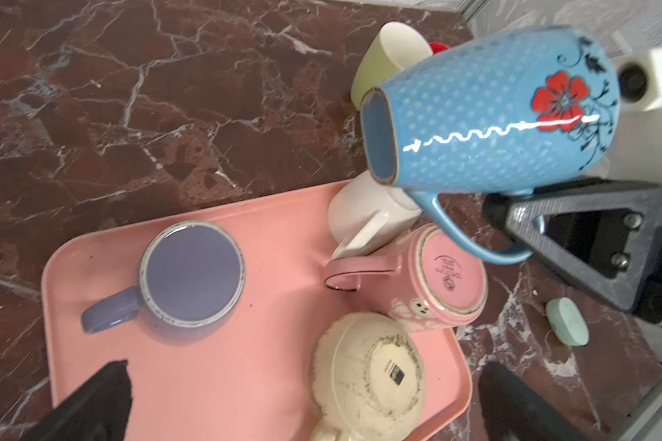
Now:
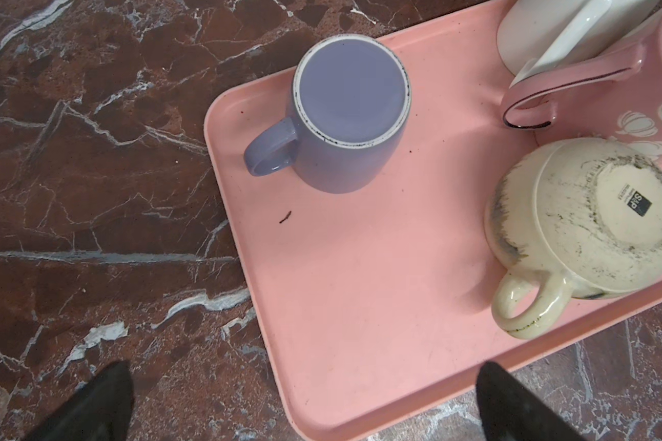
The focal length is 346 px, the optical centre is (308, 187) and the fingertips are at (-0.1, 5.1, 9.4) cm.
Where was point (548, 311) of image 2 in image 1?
out of view
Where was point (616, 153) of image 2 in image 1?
[385, 333]
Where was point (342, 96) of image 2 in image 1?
[184, 280]
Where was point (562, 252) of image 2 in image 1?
[348, 415]
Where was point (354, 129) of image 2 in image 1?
[191, 308]
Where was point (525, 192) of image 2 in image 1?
[327, 360]
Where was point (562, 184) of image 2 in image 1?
[349, 357]
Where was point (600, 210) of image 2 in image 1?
[371, 381]
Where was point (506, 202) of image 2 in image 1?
[316, 364]
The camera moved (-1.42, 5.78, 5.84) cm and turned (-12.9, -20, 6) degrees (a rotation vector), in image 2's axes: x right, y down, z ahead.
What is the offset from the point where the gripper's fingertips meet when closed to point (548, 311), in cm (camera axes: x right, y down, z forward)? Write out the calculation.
Same point in image 1: out of view, so can't triangulate
Depth by eye: about 21.2 cm
Right of the camera: about 14.8 cm
Down from the camera: about 7.1 cm
From the fingertips = (right, down, depth) - fingertips = (14.8, 7.1, 21.2) - (-0.1, 5.1, 9.4) = (14.9, 2.0, 11.8) cm
Is that point where the fingertips would close? no
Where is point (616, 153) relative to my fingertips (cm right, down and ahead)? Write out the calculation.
Same point in image 1: (385, 333)
Lens distortion: small, but non-square pixels can throw off triangulation
Depth by eye: about 20.7 cm
Right of the camera: about 18.5 cm
Down from the camera: about -1.9 cm
From the fingertips = (right, down, depth) - fingertips = (18.5, -1.9, 20.7) - (-0.1, 5.1, 9.4) = (18.6, -7.0, 11.3) cm
Is that point where the fingertips would close? no
